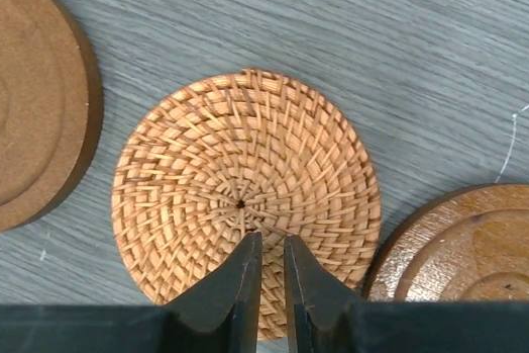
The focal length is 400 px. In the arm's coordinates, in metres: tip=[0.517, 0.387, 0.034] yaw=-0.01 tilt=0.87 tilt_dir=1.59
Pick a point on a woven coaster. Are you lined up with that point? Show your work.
Woven coaster: at (244, 186)
Going straight down, the gripper lands at: (272, 241)
Error right in the image ≈ -0.011 m
Error up in the image ≈ 0.021 m
Image right, in the arm's axes = (cos(yaw), sin(yaw)) = (cos(-0.01), sin(-0.01)) = (1.000, -0.010)
Image up, in the arm's axes = (-sin(yaw), cos(yaw)) = (0.010, 1.000)
Move = error right × image right + error up × image up = -0.011 × (1.000, -0.010) + 0.021 × (0.010, 1.000) = (-0.011, 0.021) m
Goal = tip + move = (0.517, 0.387) + (-0.011, 0.021) = (0.506, 0.408) m
Distance to move = √((-0.011)² + 0.021²) = 0.024 m
Lined up (within 0.02 m)? 0.024 ≥ 0.02, so no
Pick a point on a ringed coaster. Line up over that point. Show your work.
Ringed coaster: at (10, 90)
Going straight down, the gripper lands at: (272, 241)
Error right in the image ≈ -0.102 m
Error up in the image ≈ 0.059 m
Image right, in the arm's axes = (cos(yaw), sin(yaw)) = (cos(-0.01), sin(-0.01)) = (1.000, -0.010)
Image up, in the arm's axes = (-sin(yaw), cos(yaw)) = (0.010, 1.000)
Move = error right × image right + error up × image up = -0.102 × (1.000, -0.010) + 0.059 × (0.010, 1.000) = (-0.101, 0.060) m
Goal = tip + move = (0.517, 0.387) + (-0.101, 0.060) = (0.416, 0.447) m
Distance to move = √((-0.101)² + 0.060²) = 0.117 m
Lined up before moving (within 0.02 m)? 0.117 ≥ 0.02, so no
